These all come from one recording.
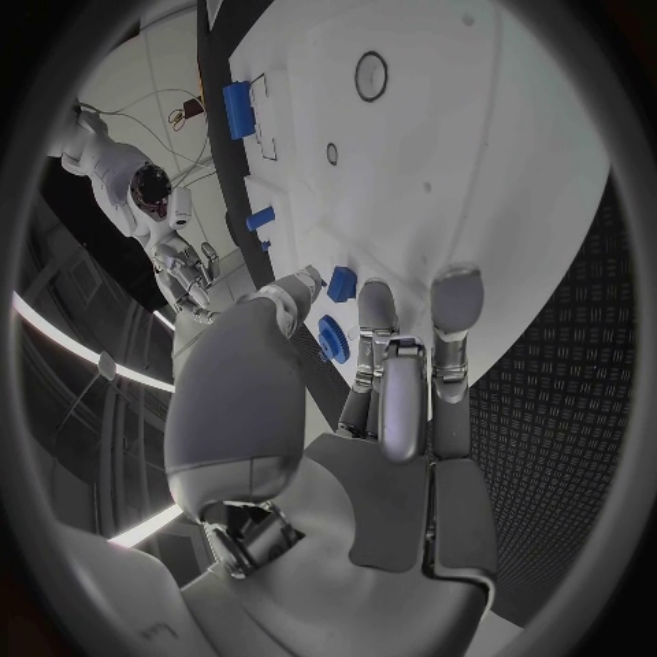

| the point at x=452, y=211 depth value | 78 mm. |
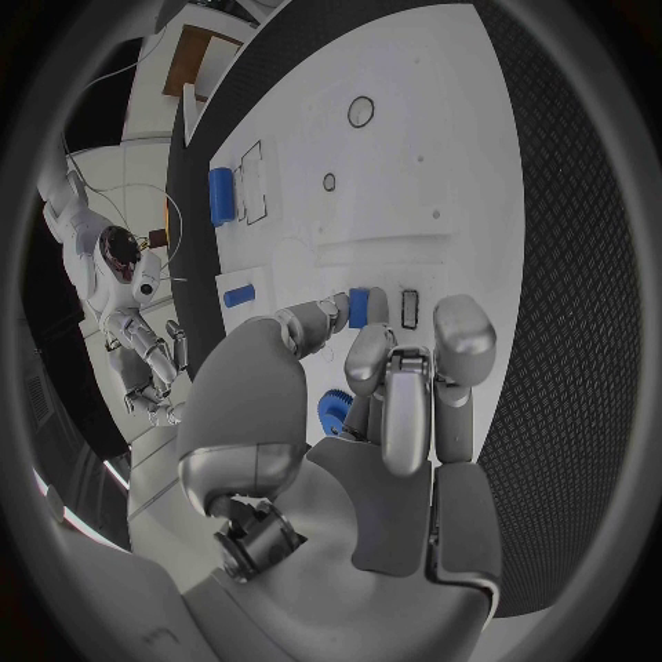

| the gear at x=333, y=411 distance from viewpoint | 202 mm. |
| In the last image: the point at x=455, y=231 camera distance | 106 mm. |
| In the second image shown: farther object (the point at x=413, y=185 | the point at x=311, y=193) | The point at x=311, y=193. |
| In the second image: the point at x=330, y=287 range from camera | 176 mm. |
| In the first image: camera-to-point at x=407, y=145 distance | 79 mm. |
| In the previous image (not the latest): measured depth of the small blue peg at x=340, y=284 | 147 mm. |
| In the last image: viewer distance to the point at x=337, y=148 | 134 mm. |
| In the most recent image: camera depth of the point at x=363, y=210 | 139 mm. |
